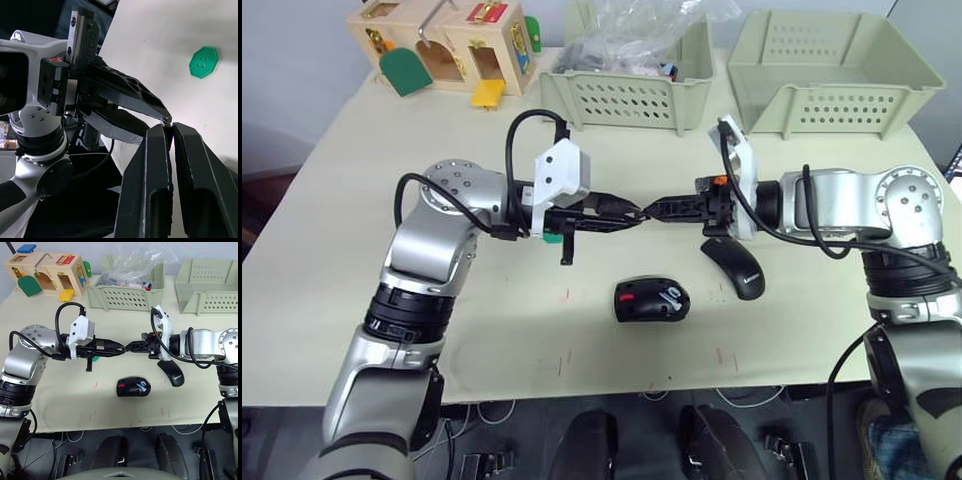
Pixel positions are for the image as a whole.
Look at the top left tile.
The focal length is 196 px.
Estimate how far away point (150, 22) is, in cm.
41.9
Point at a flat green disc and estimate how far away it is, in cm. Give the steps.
Location: (203, 62)
Endpoints: (197, 77), (209, 46)
Span in the image = sqrt((209 - 197)**2 + (77 - 46)**2) = 33 px
Actual span ~ 4.4 cm
Depth = focal length * actual span / span in the image = 196 * 4.4 / 33 = 26.1 cm
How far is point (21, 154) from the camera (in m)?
0.267
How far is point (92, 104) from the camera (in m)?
0.145
